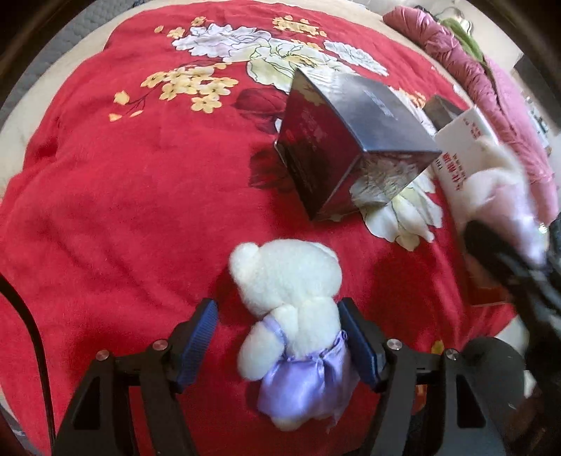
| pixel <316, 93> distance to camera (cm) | 8.8 |
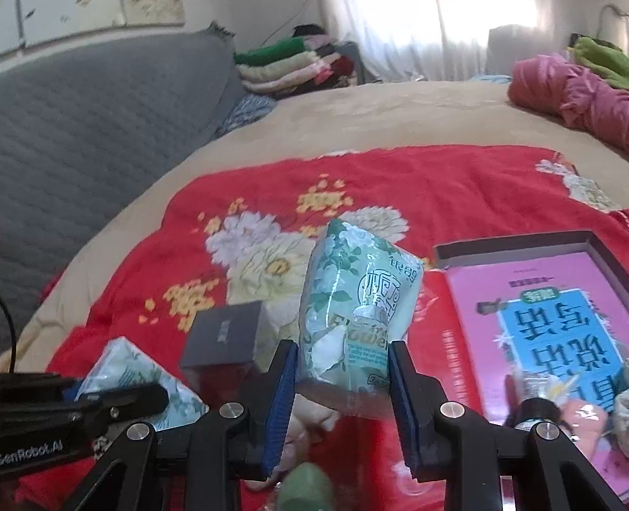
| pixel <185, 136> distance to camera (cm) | 113.4 |
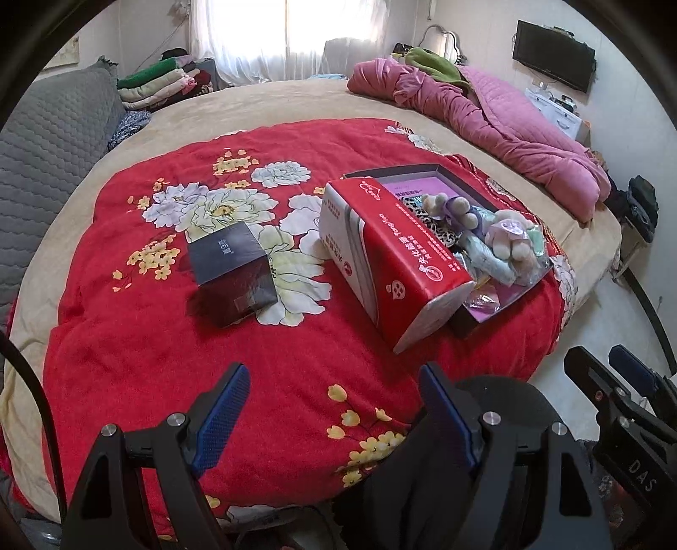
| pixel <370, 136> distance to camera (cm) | 54.1 |
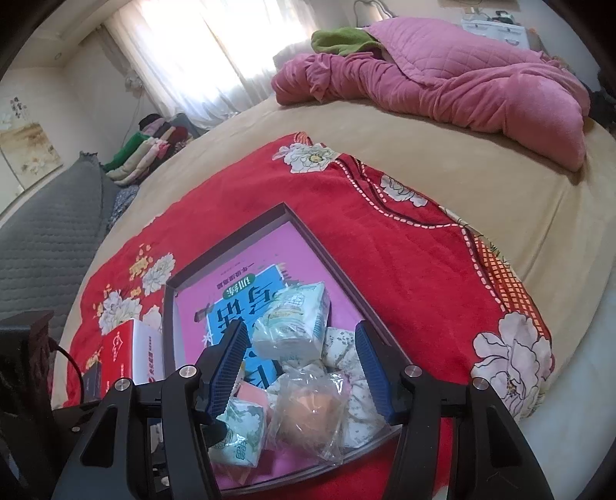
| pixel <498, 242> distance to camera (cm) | 19.1 |
